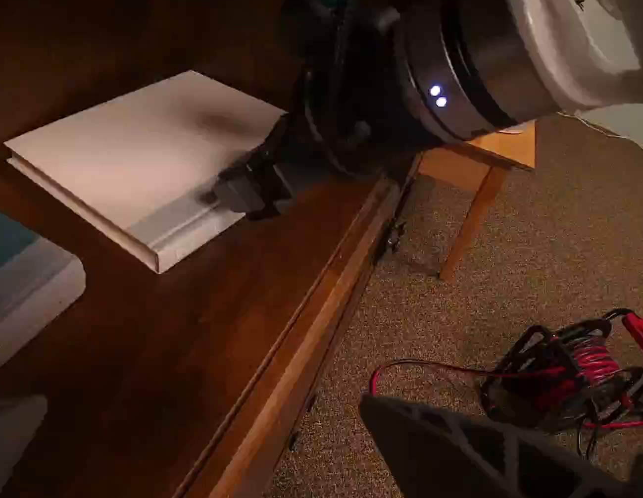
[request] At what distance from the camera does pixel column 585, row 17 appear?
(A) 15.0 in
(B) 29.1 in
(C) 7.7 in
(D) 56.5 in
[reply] C
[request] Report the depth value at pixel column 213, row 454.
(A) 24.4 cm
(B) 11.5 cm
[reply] A
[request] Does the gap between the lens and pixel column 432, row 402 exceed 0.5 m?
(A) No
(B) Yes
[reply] B
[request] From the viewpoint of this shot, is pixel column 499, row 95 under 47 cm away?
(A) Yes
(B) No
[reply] A
